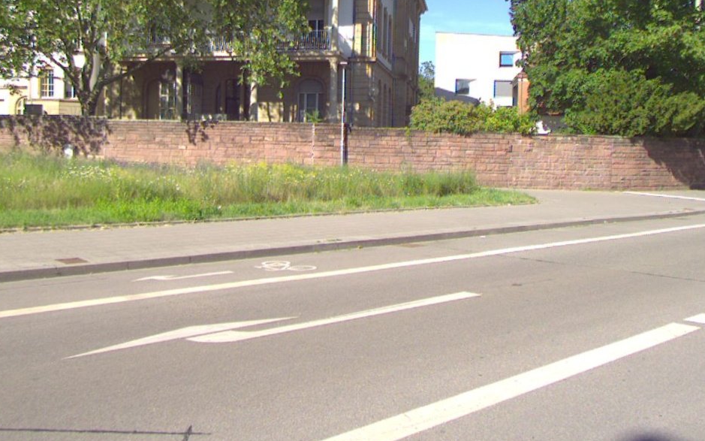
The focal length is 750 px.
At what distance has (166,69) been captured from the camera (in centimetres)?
4129

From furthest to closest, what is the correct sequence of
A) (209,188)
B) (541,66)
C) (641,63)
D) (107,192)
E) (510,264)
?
(541,66) → (641,63) → (209,188) → (107,192) → (510,264)

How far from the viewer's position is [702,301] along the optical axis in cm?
856

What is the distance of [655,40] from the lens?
3247 cm

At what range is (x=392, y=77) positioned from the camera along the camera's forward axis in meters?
51.1

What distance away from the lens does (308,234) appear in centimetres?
1299

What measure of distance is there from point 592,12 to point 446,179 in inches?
721

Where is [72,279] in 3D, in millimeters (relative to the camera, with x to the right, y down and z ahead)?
(-3367, 681, 8738)

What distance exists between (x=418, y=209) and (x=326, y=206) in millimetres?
2681

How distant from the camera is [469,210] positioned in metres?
18.4

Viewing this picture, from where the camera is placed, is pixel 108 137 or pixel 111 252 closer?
pixel 111 252

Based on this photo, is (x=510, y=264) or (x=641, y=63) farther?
(x=641, y=63)

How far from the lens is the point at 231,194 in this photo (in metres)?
16.8

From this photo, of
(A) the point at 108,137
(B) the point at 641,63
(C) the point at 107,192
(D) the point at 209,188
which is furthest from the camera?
(B) the point at 641,63

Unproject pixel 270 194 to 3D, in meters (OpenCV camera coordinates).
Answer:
(-1.97, -0.58, 17.68)

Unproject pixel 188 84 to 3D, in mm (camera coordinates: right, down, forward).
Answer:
(-9287, -7425, 41153)

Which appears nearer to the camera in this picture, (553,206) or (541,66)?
(553,206)

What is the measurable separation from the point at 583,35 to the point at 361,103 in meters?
12.5

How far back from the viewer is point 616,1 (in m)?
34.0

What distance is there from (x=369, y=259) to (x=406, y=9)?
44567 mm

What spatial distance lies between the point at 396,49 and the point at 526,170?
23.8m

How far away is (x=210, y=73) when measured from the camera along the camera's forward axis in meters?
43.4

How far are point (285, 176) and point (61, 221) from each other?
26.0ft
